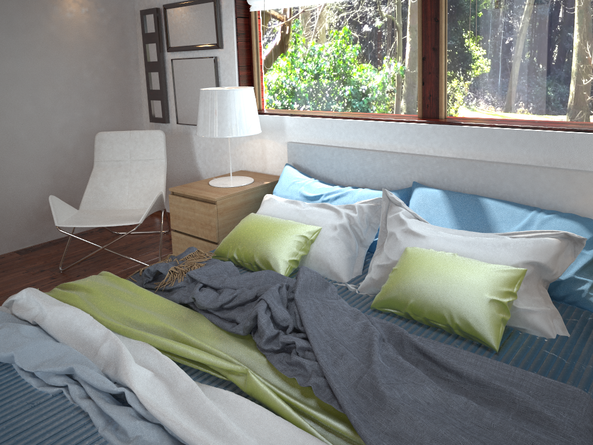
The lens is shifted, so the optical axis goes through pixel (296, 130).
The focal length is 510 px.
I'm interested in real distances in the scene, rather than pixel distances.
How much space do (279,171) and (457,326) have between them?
1804 millimetres

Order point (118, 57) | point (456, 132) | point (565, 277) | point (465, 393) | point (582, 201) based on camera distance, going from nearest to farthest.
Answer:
point (465, 393)
point (565, 277)
point (582, 201)
point (456, 132)
point (118, 57)

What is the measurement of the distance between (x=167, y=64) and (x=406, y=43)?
79.2 inches

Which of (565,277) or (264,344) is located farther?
(565,277)

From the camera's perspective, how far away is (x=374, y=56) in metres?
2.91

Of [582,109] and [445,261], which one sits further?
[582,109]

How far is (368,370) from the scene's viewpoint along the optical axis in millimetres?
1290

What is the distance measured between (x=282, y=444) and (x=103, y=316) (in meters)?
0.87

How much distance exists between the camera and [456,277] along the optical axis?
1.75 m

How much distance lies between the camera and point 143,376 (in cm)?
145

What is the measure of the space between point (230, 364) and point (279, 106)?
214 cm

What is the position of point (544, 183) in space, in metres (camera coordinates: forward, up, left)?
(2.22, -0.23, -1.09)

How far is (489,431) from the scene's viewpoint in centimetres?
110

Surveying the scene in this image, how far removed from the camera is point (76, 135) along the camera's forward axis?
3.84 m

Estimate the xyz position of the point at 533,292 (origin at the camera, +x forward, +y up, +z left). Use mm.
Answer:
(1821, -584, -853)

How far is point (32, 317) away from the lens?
1.83 metres

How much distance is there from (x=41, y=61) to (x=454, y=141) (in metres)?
2.88

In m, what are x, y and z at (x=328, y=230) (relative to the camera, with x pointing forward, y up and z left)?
(2.31, -0.46, -0.15)

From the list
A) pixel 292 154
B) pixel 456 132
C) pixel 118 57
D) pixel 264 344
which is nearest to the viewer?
pixel 264 344

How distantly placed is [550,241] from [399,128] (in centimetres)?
100

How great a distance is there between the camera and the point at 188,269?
214 cm

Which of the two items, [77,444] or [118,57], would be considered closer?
[77,444]

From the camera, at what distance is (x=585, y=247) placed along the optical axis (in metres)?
1.97
